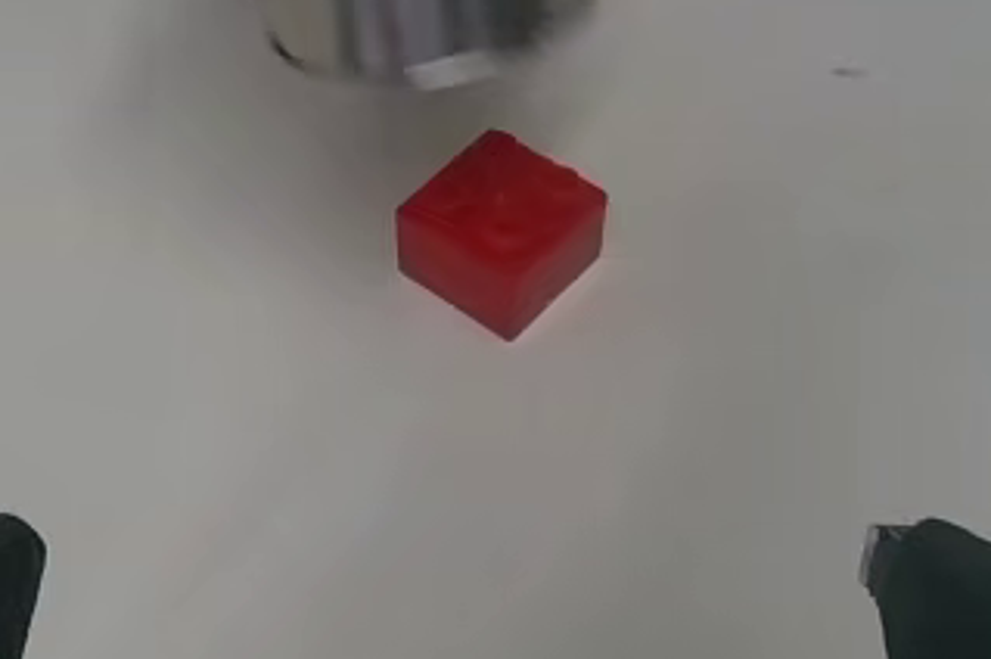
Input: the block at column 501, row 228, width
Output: About 3.7 cm.
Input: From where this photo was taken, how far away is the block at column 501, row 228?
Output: About 24.8 cm.
